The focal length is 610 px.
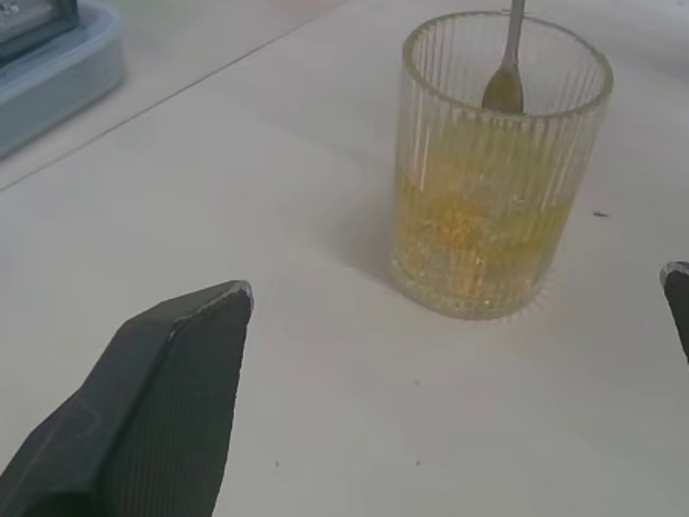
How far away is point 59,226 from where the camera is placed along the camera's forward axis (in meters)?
0.271

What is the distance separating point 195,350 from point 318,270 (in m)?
0.170

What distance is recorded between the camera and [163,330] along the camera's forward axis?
0.076m

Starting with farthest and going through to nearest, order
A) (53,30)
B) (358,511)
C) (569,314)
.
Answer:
(53,30), (569,314), (358,511)

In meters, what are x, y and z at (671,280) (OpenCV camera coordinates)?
(0.054, 0.004, 0.096)

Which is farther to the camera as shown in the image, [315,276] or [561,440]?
[315,276]

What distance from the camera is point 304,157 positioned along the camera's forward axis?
299 mm

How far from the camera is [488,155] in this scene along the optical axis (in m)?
0.178

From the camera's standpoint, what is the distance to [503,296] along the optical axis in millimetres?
222

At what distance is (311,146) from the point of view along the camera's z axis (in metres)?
0.305

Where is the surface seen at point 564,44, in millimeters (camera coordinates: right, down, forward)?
(75, -73, 200)

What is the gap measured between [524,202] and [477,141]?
0.092ft

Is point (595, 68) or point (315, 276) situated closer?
point (595, 68)

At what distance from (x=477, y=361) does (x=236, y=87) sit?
0.697 ft

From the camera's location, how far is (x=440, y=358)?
0.715 feet

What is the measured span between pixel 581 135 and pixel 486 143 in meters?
0.031

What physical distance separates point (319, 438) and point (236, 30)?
0.283 meters

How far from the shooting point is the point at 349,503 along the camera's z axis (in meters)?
0.181

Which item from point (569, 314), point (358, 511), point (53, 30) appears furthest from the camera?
point (53, 30)

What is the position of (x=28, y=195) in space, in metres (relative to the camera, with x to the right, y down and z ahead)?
(-0.140, -0.028, 0.284)

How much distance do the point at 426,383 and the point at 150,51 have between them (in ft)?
0.884

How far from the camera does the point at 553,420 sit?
0.198 m

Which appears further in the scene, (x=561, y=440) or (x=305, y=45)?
(x=305, y=45)
